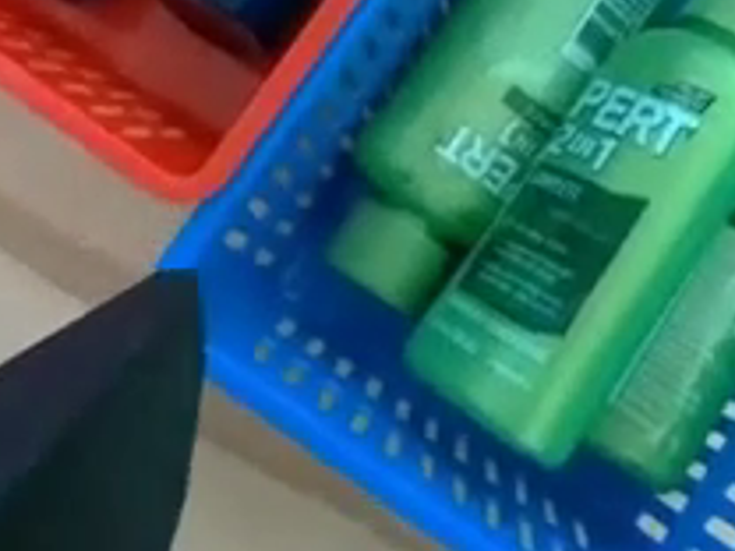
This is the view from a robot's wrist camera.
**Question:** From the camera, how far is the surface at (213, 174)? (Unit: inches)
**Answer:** 7.5in

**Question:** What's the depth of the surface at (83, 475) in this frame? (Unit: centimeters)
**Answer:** 7.9cm

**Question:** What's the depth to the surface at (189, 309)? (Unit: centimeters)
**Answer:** 10.2cm

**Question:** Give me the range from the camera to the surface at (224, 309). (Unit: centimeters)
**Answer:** 20.3cm

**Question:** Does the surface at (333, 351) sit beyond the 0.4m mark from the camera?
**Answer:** no

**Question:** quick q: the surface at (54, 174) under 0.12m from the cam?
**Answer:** no

